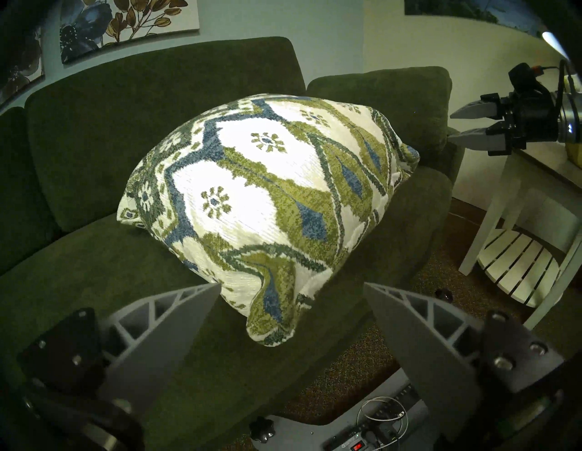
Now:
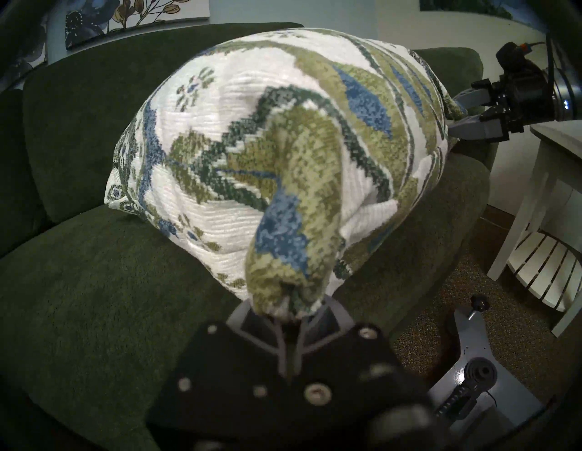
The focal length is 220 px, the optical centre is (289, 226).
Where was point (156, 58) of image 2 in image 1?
[152, 80]
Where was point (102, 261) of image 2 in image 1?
[124, 269]
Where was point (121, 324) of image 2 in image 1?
hidden
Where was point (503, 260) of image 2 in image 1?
[474, 256]
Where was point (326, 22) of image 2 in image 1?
[312, 29]
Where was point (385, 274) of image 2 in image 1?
[343, 275]
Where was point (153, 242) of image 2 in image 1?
[163, 254]
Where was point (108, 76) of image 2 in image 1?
[109, 98]
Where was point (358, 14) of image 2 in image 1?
[345, 19]
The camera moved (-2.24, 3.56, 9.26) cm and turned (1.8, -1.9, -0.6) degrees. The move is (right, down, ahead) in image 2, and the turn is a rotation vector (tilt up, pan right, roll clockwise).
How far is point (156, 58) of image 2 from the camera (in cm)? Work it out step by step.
In image 1: (152, 80)
Lens distortion: too large to triangulate
Depth by eye ~ 50.1 cm
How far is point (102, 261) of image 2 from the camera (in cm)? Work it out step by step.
In image 1: (124, 269)
Lens distortion: too large to triangulate
Depth by eye ~ 26.7 cm
